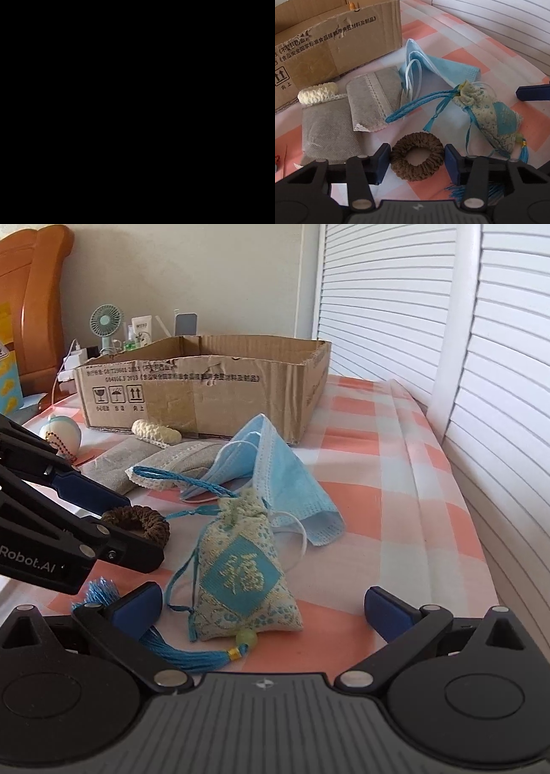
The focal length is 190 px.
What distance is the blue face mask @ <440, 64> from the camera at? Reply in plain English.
About 20.6 centimetres.

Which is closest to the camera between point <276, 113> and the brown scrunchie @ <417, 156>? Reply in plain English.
The nearer one is the brown scrunchie @ <417, 156>.

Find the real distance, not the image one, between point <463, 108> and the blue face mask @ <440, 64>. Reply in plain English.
Best guess: 6.7 centimetres.

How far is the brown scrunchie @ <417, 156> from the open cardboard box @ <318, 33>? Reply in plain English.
roughly 15.3 centimetres

